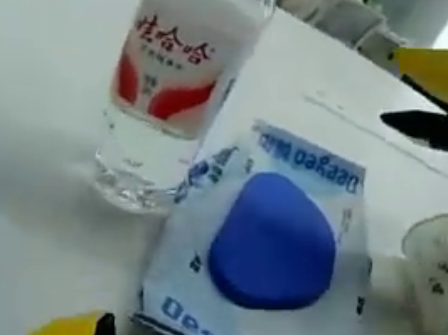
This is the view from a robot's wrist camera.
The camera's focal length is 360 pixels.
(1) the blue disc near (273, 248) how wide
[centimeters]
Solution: 7.3 cm or so.
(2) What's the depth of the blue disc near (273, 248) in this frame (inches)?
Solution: Estimated at 7.9 in.
